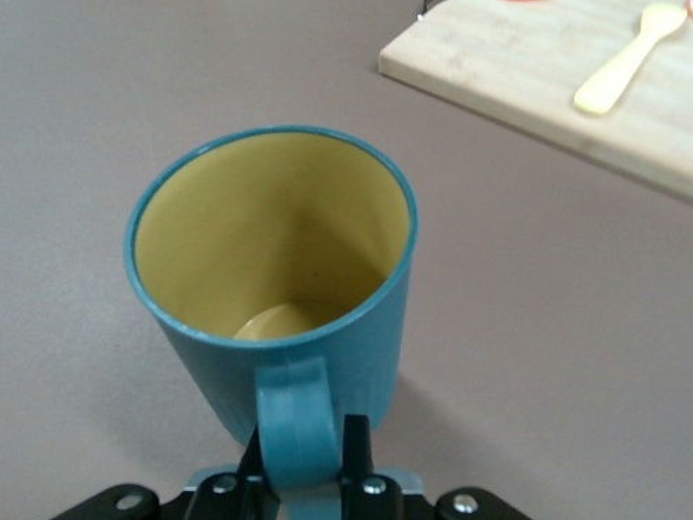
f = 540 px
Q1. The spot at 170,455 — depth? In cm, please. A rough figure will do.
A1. About 23 cm

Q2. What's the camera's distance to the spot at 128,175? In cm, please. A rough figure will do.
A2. About 33 cm

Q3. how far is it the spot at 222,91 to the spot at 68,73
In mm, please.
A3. About 124 mm

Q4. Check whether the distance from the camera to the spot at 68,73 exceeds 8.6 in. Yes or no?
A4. Yes

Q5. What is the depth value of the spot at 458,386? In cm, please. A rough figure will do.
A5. About 24 cm

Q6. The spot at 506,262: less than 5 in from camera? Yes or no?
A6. No

